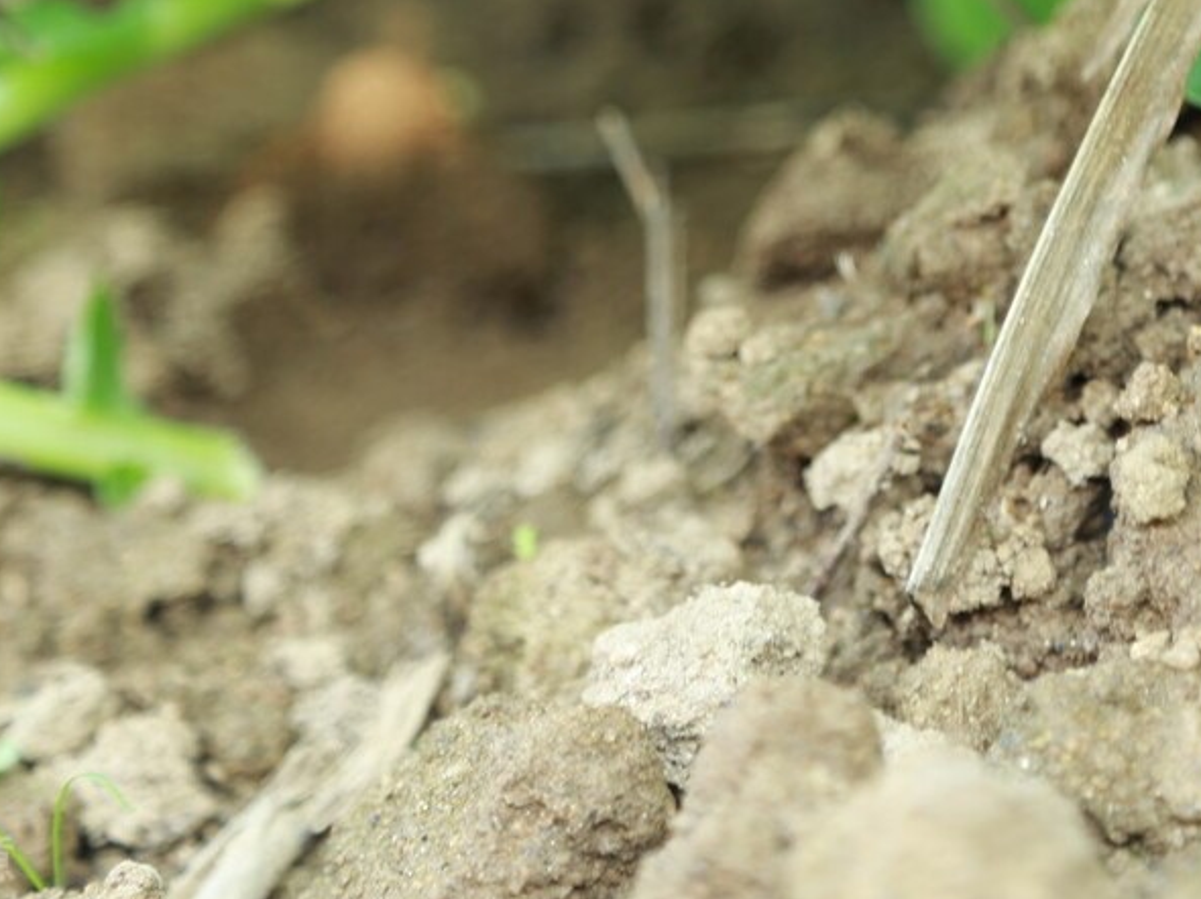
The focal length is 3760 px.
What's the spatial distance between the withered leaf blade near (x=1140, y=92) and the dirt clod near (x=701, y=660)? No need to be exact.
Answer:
86 mm.
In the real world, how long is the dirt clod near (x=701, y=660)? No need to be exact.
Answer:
30 mm.
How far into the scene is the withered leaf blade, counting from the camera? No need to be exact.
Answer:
457 mm.
